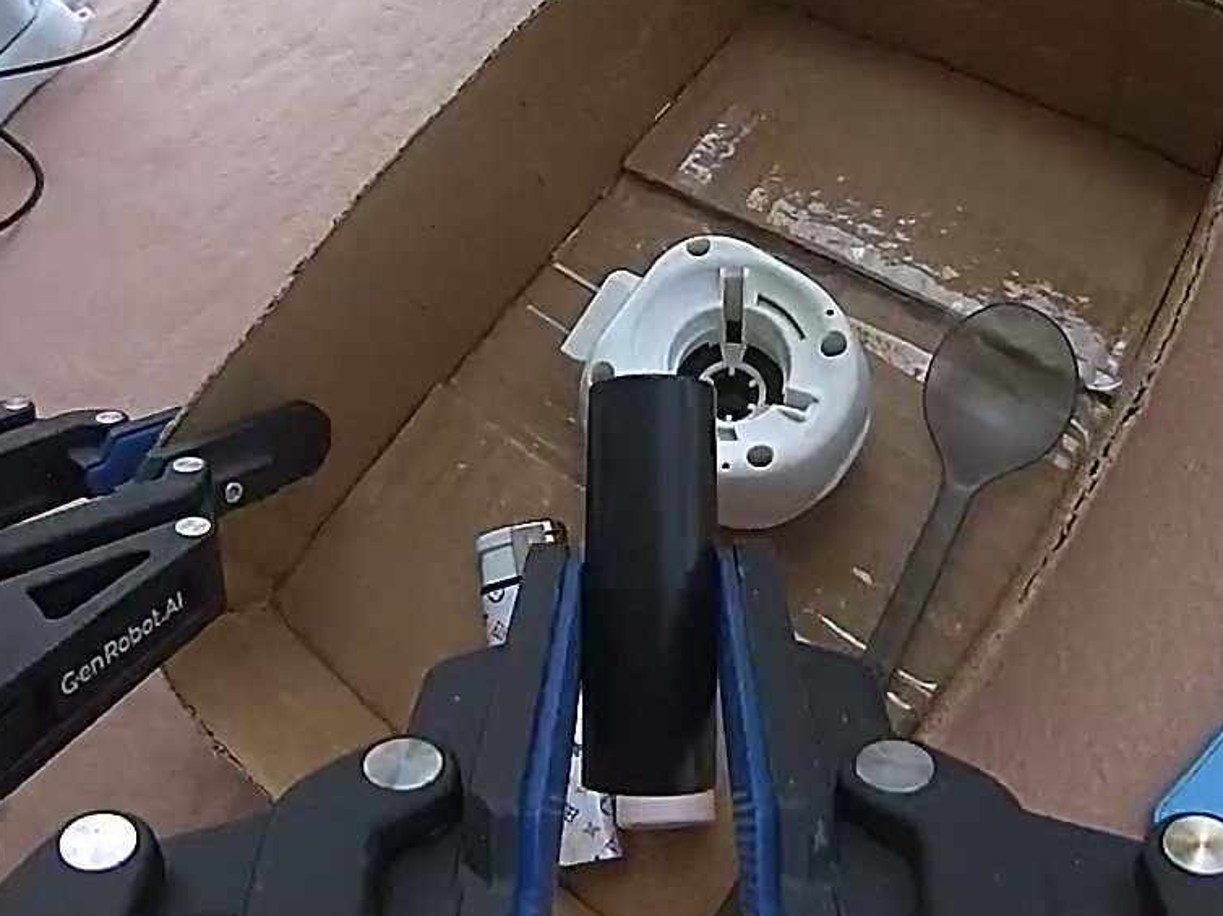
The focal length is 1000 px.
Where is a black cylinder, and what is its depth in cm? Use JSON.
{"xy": [646, 566], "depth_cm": 11.9}
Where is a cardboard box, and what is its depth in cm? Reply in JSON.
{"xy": [944, 98], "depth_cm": 27.8}
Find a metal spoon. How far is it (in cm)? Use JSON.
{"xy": [998, 399], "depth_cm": 22.4}
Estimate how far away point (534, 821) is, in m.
0.076
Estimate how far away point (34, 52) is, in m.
0.424
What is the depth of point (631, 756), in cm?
11.3
